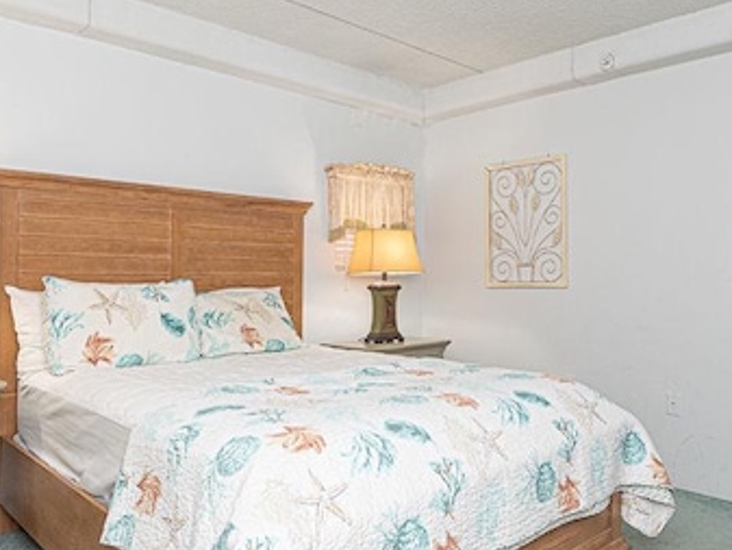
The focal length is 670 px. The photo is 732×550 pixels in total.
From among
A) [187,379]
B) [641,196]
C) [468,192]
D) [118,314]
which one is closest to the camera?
[187,379]

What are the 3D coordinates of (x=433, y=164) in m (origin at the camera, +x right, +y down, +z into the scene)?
(0.50, -0.81, 4.89)

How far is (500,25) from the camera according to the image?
11.6 feet

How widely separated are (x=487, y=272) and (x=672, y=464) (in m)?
1.65

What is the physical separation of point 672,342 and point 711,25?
162cm

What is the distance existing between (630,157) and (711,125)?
0.46m

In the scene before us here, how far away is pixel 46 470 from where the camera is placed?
2.54 metres

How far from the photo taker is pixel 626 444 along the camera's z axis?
2.41 metres

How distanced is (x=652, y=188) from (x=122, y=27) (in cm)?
286

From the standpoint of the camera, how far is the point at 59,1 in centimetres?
314

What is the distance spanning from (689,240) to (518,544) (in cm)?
218

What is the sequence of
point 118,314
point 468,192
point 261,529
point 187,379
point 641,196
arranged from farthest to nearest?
point 468,192
point 641,196
point 118,314
point 187,379
point 261,529

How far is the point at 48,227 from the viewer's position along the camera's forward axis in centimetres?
321

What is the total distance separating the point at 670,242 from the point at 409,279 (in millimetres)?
1892

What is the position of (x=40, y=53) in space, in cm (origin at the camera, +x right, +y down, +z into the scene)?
(-152, -104, 325)

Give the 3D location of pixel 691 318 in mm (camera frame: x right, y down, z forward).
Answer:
(1724, 229, 3435)

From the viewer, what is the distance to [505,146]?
4385 millimetres

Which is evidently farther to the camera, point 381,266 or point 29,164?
point 381,266

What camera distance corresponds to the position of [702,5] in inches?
127

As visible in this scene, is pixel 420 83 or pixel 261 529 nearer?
pixel 261 529

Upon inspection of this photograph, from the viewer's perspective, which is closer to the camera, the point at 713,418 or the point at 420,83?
the point at 713,418

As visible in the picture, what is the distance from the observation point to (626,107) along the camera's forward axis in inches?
147

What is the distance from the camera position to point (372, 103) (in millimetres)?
4482
